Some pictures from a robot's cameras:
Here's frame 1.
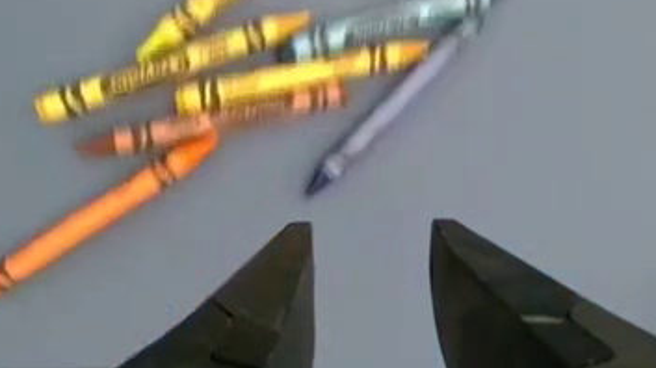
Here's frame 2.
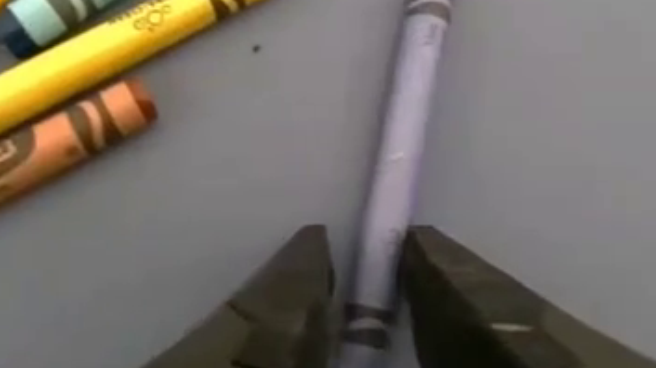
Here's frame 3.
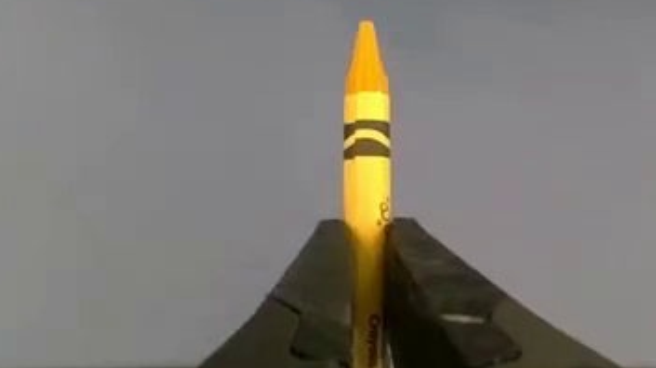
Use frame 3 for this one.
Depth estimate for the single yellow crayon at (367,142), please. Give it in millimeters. about 108 millimetres
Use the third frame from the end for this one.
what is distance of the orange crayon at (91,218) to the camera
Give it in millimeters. about 194 millimetres
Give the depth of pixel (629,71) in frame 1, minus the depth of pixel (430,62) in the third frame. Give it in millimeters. 42 millimetres
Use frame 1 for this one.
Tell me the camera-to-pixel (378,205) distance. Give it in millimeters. about 233 millimetres
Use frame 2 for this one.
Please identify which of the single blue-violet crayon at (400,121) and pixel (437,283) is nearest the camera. pixel (437,283)
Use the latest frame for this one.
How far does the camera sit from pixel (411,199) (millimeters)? about 194 millimetres
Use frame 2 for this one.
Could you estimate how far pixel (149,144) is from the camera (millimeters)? about 105 millimetres
